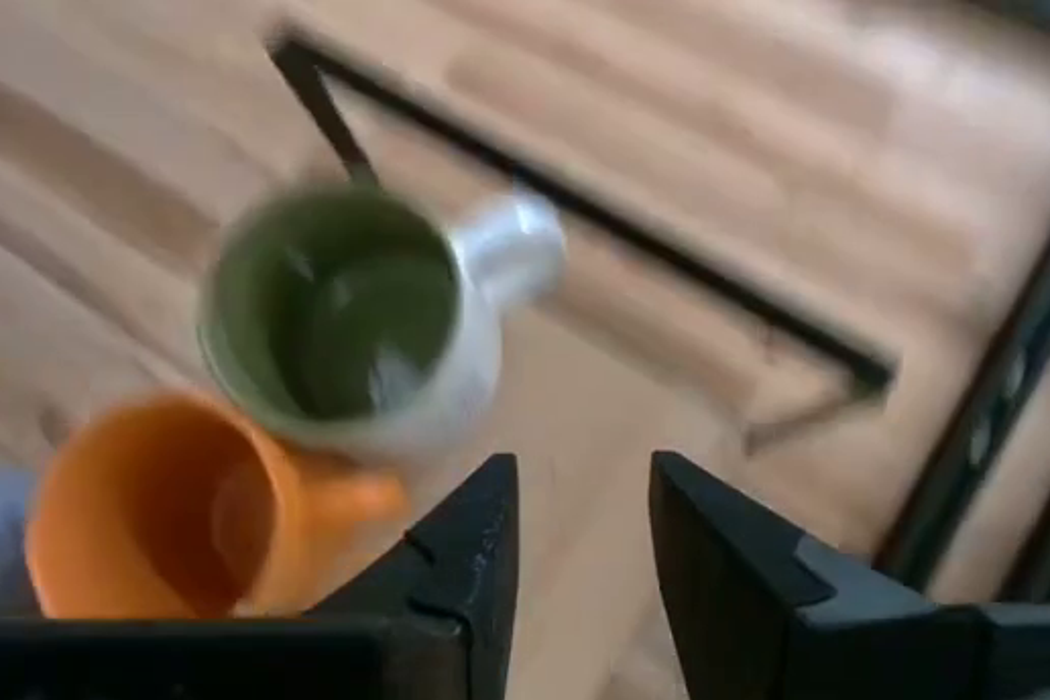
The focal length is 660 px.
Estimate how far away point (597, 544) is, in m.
0.29
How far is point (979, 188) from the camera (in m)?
0.35
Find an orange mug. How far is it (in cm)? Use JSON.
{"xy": [194, 526], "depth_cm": 28.6}
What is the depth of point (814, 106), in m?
0.36
